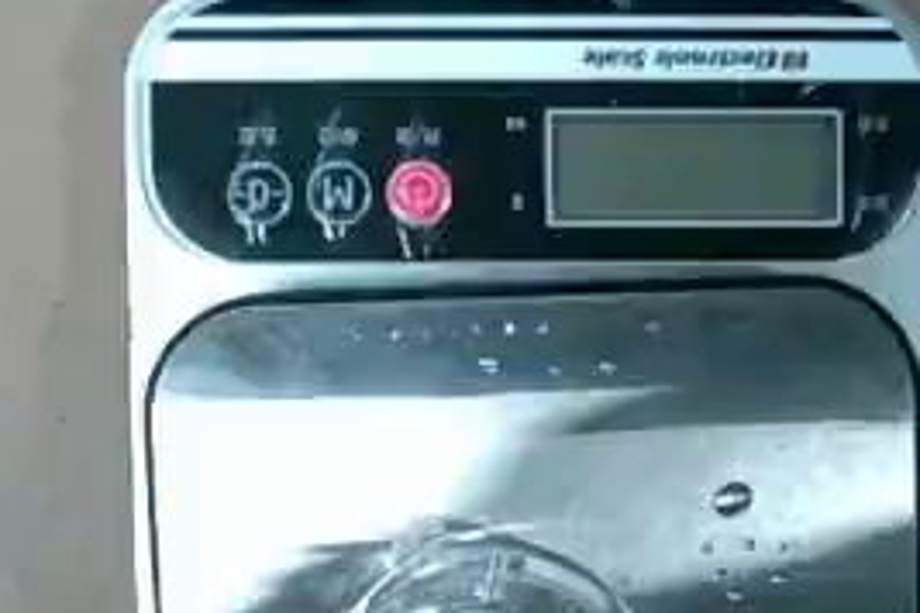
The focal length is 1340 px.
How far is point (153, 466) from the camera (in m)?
0.232
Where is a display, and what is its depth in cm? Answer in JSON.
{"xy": [628, 167], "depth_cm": 24.3}
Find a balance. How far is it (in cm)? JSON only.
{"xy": [559, 263], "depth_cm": 24.3}
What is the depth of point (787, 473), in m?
0.234
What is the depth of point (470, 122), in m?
0.242
